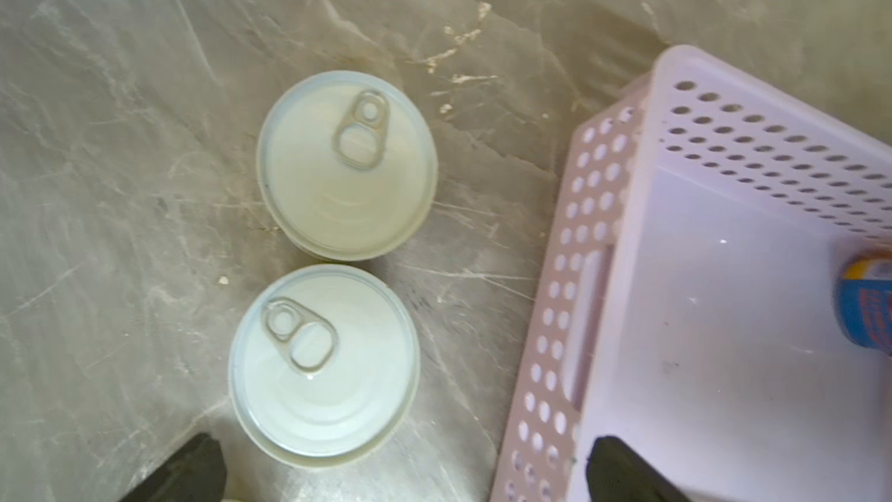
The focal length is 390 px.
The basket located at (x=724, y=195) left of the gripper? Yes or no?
no
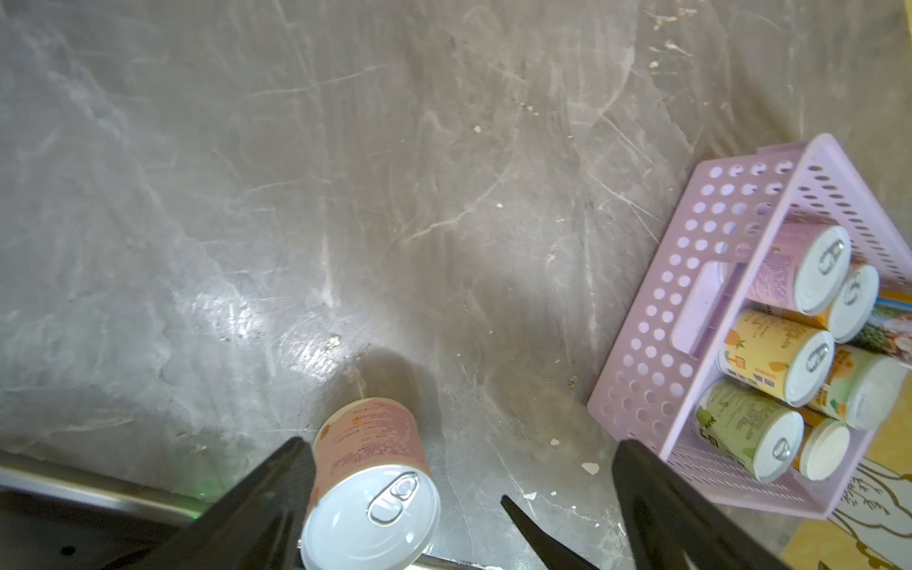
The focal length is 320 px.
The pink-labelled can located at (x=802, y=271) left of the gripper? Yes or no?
no
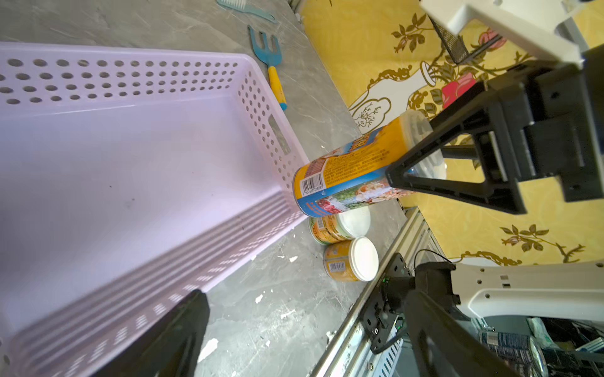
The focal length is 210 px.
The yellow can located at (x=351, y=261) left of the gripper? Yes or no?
no
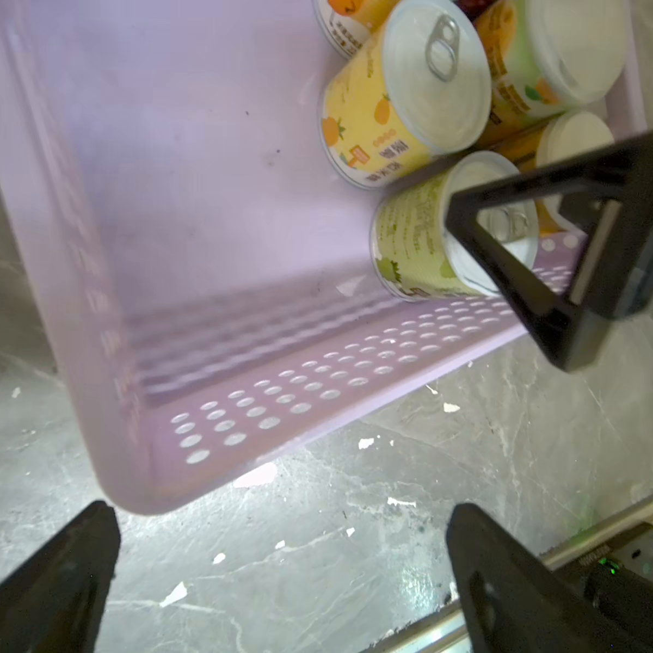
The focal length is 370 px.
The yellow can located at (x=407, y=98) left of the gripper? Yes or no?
no
